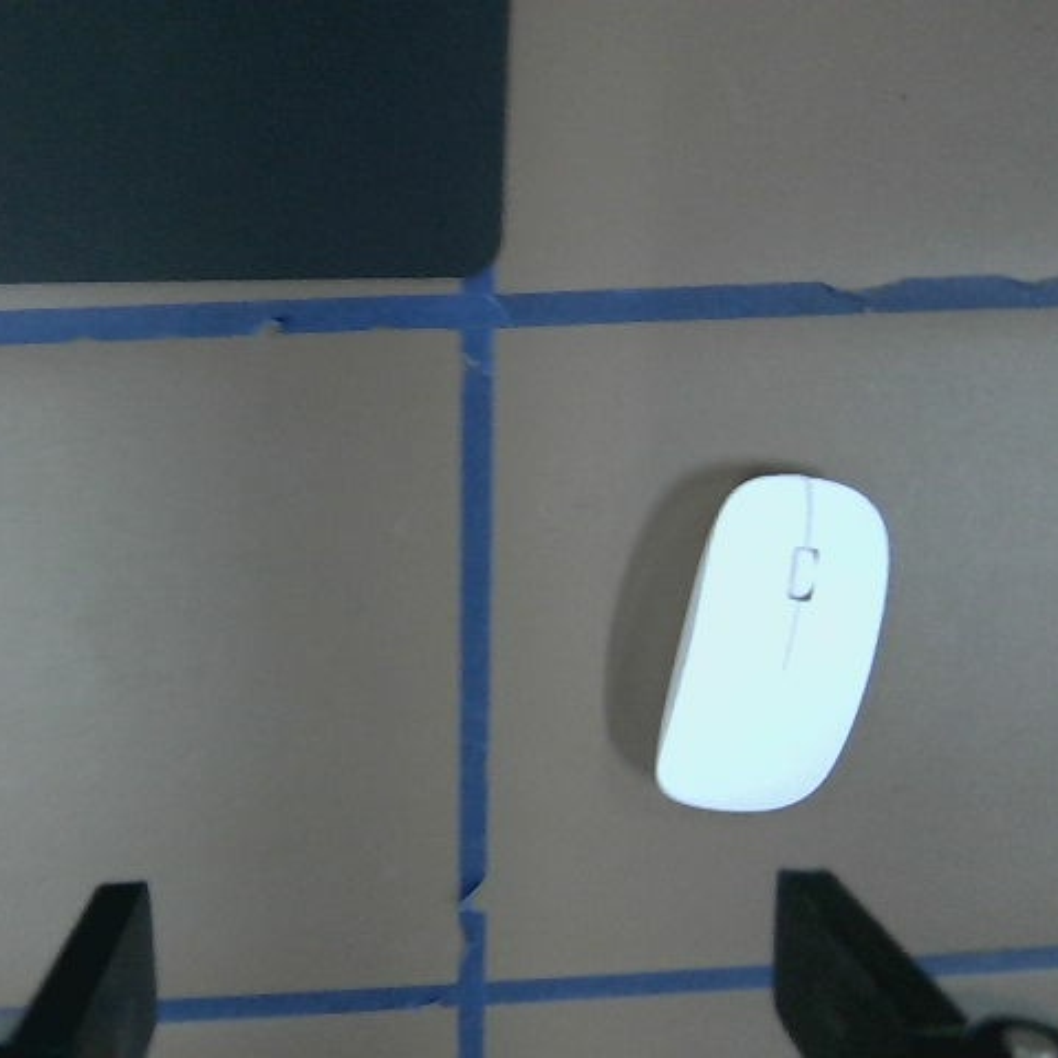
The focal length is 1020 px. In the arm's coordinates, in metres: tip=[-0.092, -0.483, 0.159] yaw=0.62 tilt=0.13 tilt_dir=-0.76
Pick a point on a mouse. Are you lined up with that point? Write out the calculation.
Mouse: at (781, 629)
Where the gripper would land: (407, 596)
Gap right in the image: about 0.113 m
Gap up in the image: about -0.008 m
Image right, in the arm's axes = (cos(yaw), sin(yaw)) = (cos(0.62), sin(0.62)) = (0.814, 0.581)
Image up, in the arm's axes = (-sin(yaw), cos(yaw)) = (-0.581, 0.814)
Move = gap right * image right + gap up * image up = 0.113 * (0.814, 0.581) + (-0.008) * (-0.581, 0.814) = (0.097, 0.059) m
Goal = tip + move = (-0.092, -0.483) + (0.097, 0.059) = (0.005, -0.424) m
Distance to move = sqrt(0.097^2 + 0.059^2) = 0.114 m
Lined up (within 0.02 m)? 0.114 >= 0.02, so no
